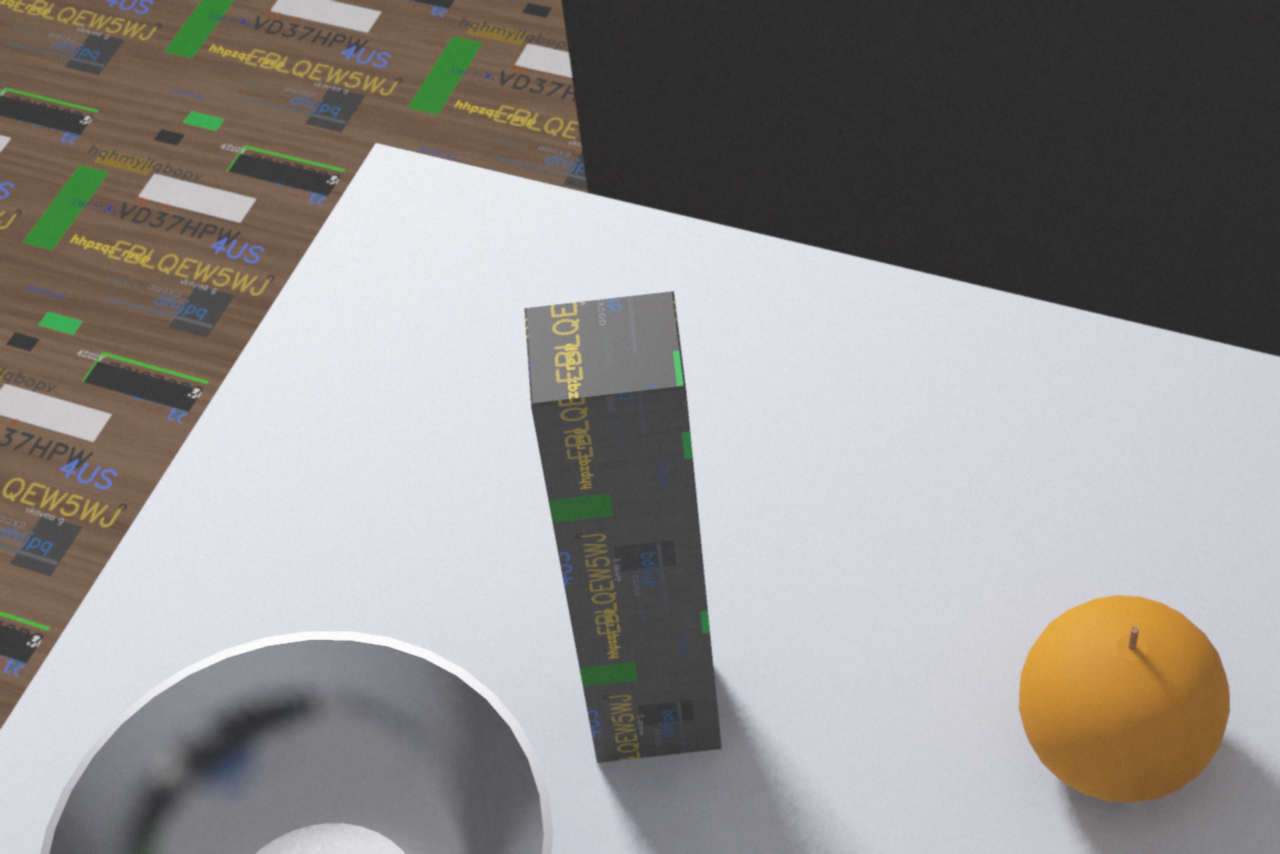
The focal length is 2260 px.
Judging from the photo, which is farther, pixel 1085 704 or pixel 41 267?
pixel 41 267

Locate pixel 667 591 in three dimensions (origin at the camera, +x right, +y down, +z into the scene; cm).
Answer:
(0.9, 5.1, 70.6)

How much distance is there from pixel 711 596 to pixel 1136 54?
39.1cm

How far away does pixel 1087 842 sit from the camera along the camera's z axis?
2.468 feet

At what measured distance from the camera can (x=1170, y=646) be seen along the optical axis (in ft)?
2.38

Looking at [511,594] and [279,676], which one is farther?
[511,594]

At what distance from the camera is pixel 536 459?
0.87 meters

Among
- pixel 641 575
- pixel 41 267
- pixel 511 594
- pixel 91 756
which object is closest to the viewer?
pixel 641 575

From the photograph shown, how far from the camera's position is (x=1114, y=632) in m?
0.73

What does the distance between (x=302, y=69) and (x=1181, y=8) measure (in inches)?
46.08

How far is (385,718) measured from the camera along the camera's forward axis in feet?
2.54

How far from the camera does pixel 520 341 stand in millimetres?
908

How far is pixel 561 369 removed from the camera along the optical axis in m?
0.64

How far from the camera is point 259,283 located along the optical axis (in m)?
1.89

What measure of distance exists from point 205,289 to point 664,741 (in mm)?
1197

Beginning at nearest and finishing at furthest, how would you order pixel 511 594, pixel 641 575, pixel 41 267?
pixel 641 575
pixel 511 594
pixel 41 267

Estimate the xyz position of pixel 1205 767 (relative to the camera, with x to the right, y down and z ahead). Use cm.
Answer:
(18.4, 11.1, 73.5)

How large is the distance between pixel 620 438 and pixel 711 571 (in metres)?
0.20

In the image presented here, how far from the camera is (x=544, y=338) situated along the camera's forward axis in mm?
644

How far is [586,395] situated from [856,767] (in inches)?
8.38

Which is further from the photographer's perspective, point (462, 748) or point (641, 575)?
point (462, 748)

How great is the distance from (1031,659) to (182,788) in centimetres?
28.8

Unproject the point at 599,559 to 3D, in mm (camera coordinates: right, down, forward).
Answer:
(-12, 40, 689)
